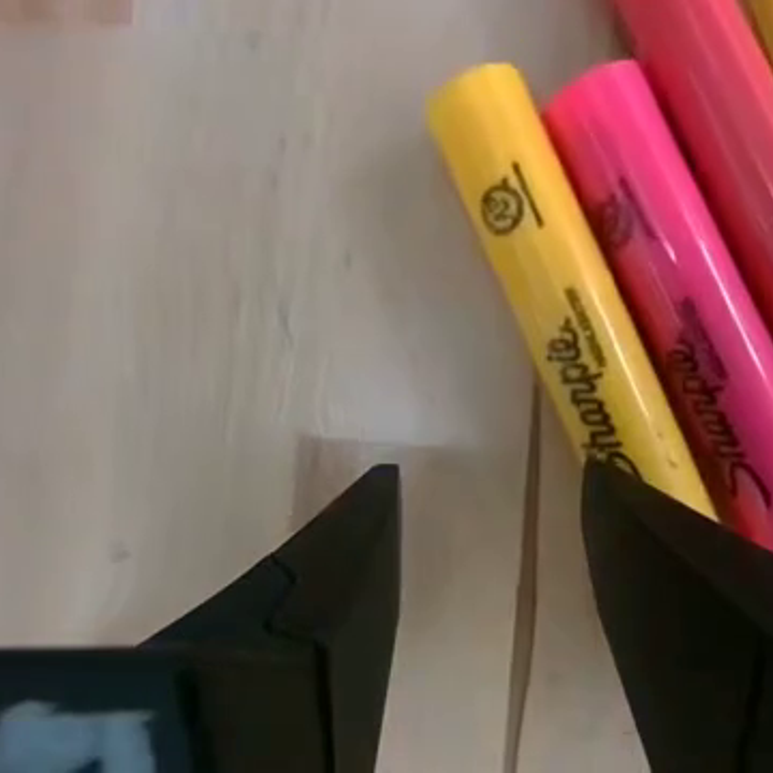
**Question:** If an object at the centre and the yellow marker at pixel column 567, row 333 were listed from right to left, would the yellow marker at pixel column 567, row 333 be listed before or after the centre object?
**Answer:** before

**Question:** Would shoving the pink marker at pixel column 681, row 353 rightward bring it closer to the middle of the picture?
**Answer:** no

**Question:** If the camera rolled a half turn around its lens axis, which side of the image would the yellow marker at pixel column 567, row 333 be on, right or left?
**Answer:** left

